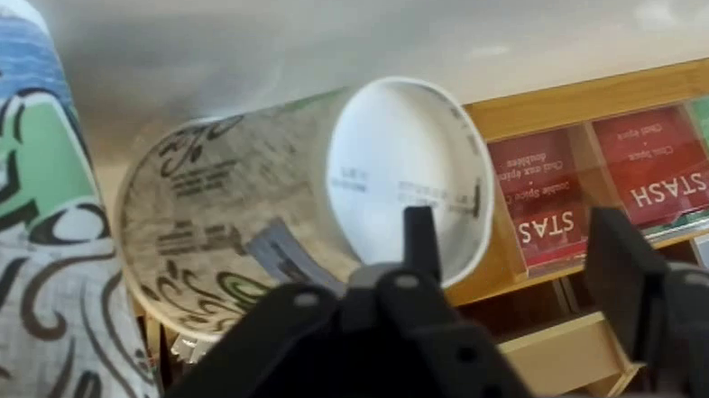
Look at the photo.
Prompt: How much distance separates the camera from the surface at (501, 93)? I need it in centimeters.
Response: Estimated at 35.1 cm.

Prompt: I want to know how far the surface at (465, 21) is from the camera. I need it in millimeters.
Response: Roughly 252 mm.

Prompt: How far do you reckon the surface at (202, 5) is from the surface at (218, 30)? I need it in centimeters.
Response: I'd say 1.7 cm.

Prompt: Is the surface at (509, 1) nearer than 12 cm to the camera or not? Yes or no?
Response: no

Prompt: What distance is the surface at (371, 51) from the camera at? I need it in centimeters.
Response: The camera is 25.8 cm from the surface at (371, 51).

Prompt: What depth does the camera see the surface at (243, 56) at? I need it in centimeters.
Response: The depth is 23.2 cm.

